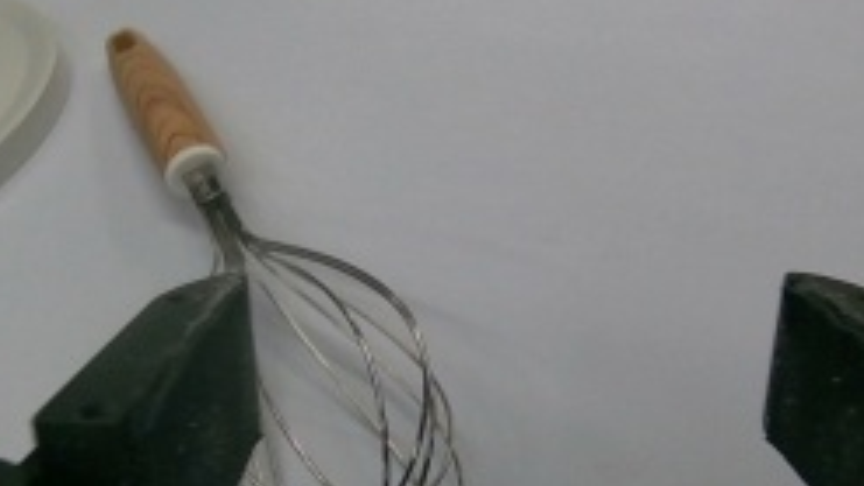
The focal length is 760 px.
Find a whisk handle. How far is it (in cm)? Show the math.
Position in the image: (169, 124)
Edge pixels: (133, 124), (187, 92)
Size in pixels = √((187 - 133)² + (124 - 92)²) = 63 px
Actual size ≈ 2.1 cm
Depth = focal length × actual size / size in pixels = 760 × 2.1 / 63 = 25.3 cm
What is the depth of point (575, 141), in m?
0.26
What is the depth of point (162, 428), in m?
0.07
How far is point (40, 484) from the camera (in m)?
0.07
